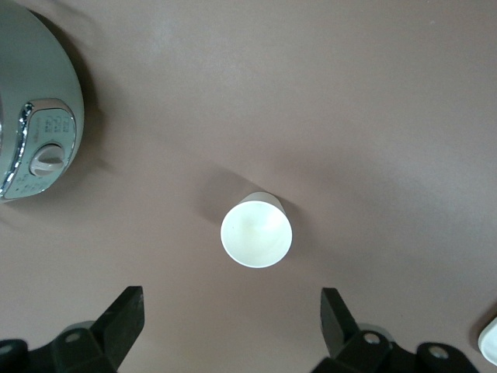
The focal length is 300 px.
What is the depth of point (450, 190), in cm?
37.2
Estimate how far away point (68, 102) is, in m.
0.34
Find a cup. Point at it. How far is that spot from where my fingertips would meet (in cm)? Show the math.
Where the fingertips would meet: pixel (232, 303), depth ≈ 16.4 cm
Cup: pixel (265, 248), depth ≈ 33.9 cm
Forward = object depth − fingertip depth = 33.9 − 16.4 = 17.5 cm
Right of the fingertips ≈ 2.6 cm
Down from the fingertips ≈ 0.3 cm
Distance = √(forward² + right² + down²) = √(17.5² + 2.6² + 0.3²) = 17.7 cm
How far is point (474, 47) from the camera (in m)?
0.33
